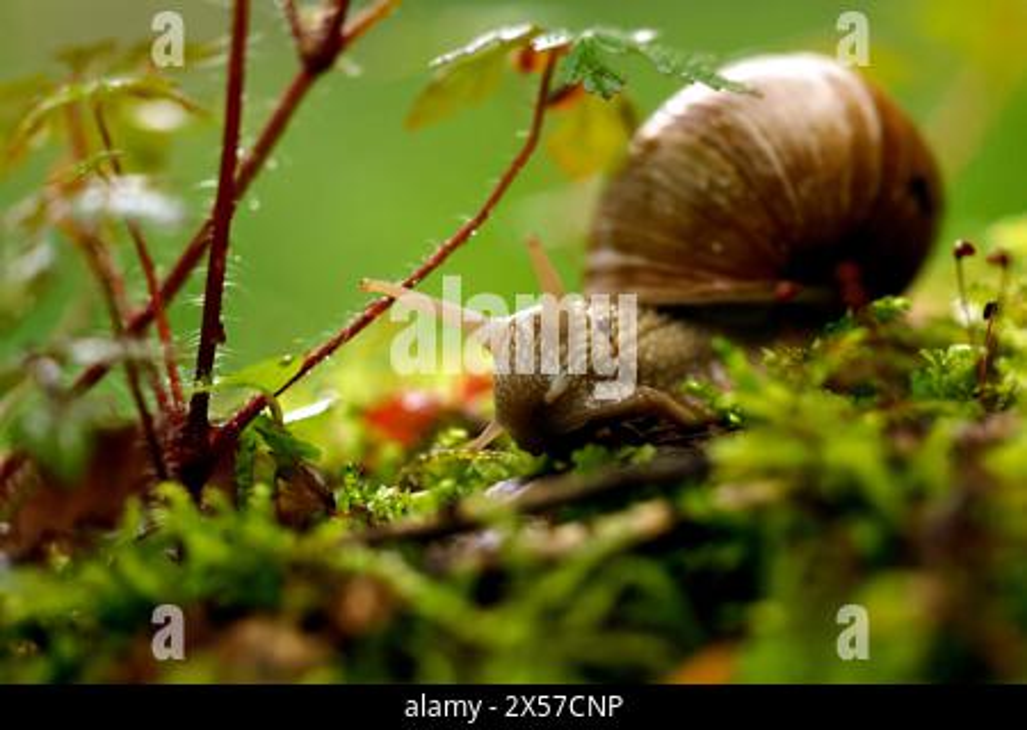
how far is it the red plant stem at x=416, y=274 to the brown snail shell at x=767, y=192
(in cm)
My estimate is 5.7 cm.
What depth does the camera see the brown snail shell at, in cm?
22.3 cm, roughly.
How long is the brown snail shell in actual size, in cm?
Roughly 4.3 cm.
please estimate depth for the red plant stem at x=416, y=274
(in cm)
Its depth is about 18.5 cm.
